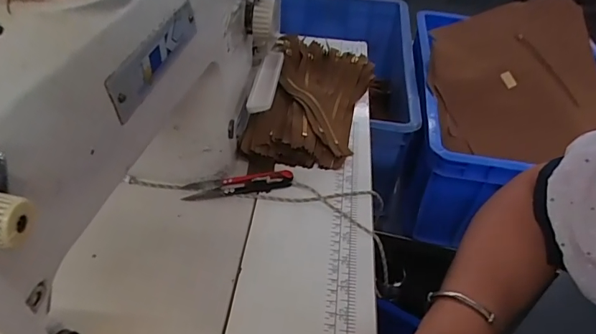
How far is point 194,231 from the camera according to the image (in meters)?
0.389

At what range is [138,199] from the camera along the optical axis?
40.7 cm

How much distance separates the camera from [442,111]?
27.24 inches

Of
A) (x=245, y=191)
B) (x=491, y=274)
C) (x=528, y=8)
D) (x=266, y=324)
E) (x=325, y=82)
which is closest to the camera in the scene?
(x=266, y=324)

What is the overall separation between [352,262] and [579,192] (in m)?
0.186

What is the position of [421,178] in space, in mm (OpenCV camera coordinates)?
(200, 18, 703)

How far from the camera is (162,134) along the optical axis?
386 mm

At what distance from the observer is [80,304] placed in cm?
32.6

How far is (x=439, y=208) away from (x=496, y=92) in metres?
0.212

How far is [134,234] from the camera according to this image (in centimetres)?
37.6

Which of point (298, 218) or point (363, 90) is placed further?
point (363, 90)

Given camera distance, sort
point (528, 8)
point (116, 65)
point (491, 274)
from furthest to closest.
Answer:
point (528, 8)
point (491, 274)
point (116, 65)

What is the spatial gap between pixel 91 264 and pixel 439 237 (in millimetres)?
531

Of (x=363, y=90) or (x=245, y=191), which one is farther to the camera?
(x=363, y=90)

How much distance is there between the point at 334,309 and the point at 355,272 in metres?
0.041

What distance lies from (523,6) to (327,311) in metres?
0.715

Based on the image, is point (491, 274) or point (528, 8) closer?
point (491, 274)

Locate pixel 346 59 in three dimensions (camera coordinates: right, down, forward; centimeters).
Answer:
(6.4, -14.1, 57.3)

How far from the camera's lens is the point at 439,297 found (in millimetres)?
357

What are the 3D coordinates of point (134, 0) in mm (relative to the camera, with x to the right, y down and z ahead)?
(-82, -83, 218)

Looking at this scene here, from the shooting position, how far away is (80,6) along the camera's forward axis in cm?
19.2

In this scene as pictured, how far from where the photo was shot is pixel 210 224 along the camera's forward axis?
0.396m

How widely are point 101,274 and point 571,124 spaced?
0.771 m
